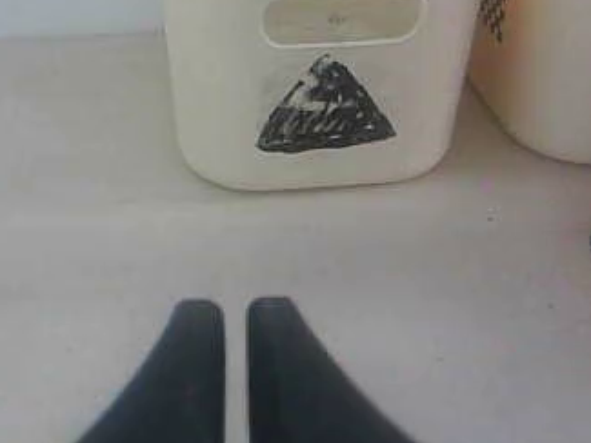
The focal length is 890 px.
The camera depth at the spot at pixel (586, 98) is 48.4 centimeters.
Looking at the spot at pixel (500, 353) and the spot at pixel (302, 238), what sits nearer the lens is the spot at pixel (500, 353).
Looking through the camera, the spot at pixel (173, 196) is about 48.1 centimeters away.
Between the spot at pixel (453, 373) and the spot at pixel (468, 42), the one more in the foreground is the spot at pixel (453, 373).
